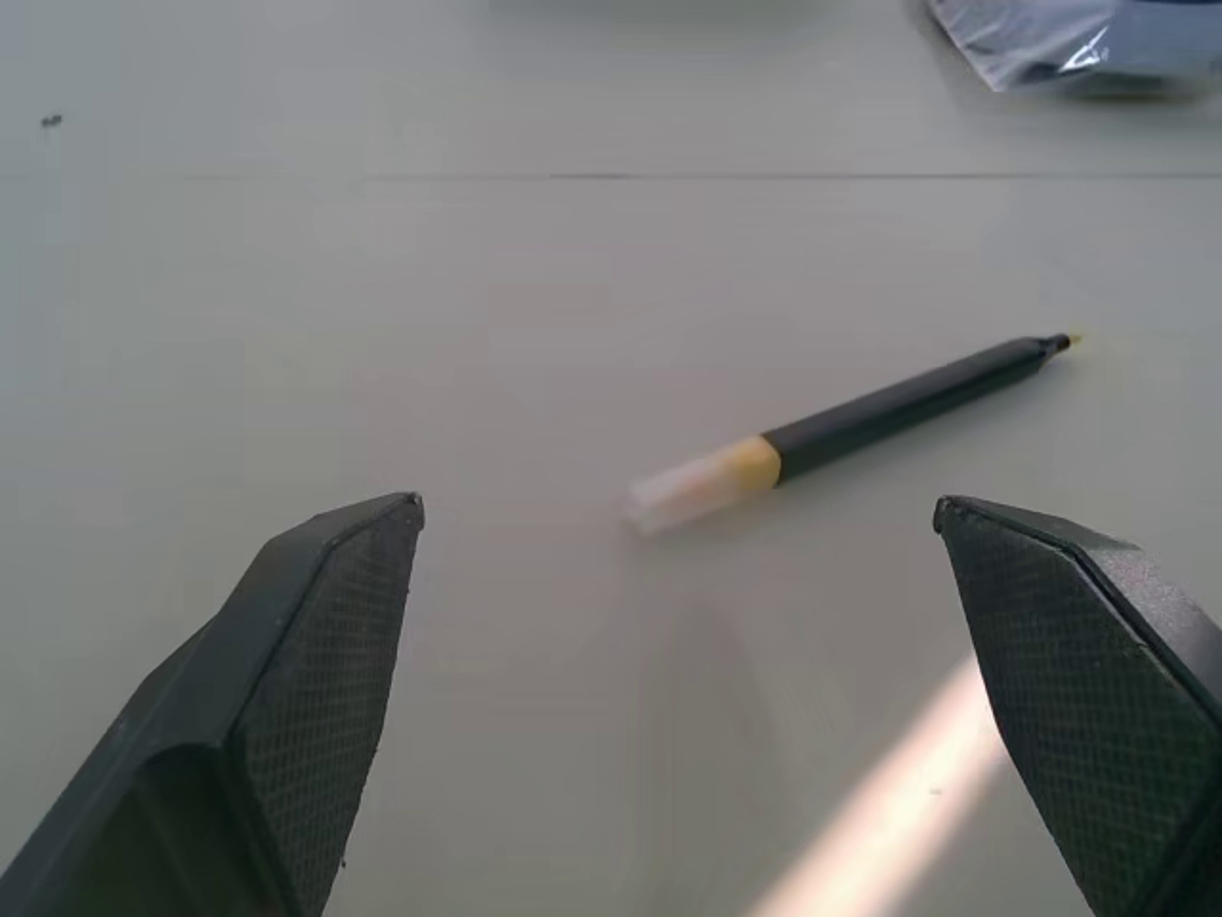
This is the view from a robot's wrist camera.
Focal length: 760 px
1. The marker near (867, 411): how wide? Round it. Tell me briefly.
Somewhere near 0.01 m.
